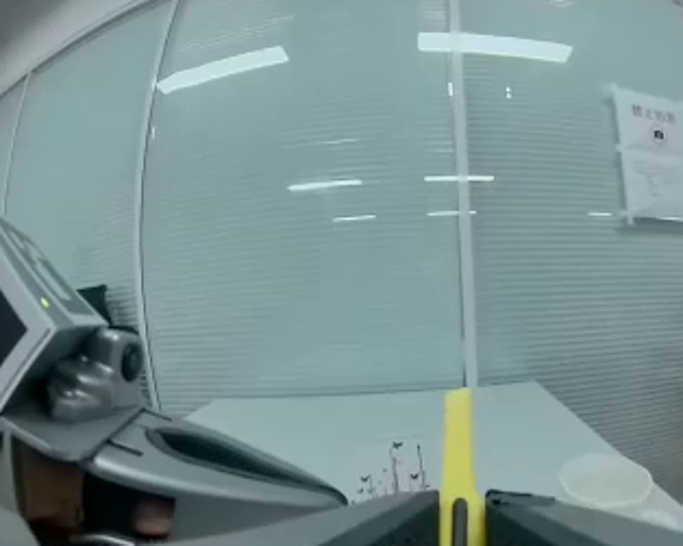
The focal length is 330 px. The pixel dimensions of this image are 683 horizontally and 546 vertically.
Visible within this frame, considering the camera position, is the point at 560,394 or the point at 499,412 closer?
the point at 499,412

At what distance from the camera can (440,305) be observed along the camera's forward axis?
3.097 feet

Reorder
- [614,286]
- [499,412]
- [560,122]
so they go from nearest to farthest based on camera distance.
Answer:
[499,412], [614,286], [560,122]

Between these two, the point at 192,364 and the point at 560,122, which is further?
the point at 192,364

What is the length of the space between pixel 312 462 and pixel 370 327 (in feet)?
1.580

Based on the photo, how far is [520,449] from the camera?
1.535ft

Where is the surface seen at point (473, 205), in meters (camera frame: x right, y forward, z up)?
(0.385, 0.945, 0.216)

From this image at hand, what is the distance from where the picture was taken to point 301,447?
0.653 m

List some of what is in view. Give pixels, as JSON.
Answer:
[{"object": "knife", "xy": [455, 477]}]

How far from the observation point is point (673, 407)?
715mm

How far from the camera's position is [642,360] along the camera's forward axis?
768 mm

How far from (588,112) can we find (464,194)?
21.63 inches

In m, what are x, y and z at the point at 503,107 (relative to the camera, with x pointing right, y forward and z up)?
(0.480, 0.940, 0.557)

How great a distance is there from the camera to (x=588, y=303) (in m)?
0.835

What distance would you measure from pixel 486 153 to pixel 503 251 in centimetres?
31.6

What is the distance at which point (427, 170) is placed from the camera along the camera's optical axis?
3.215 feet

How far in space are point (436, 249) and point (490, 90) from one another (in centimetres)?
56.6

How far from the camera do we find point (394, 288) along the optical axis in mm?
981
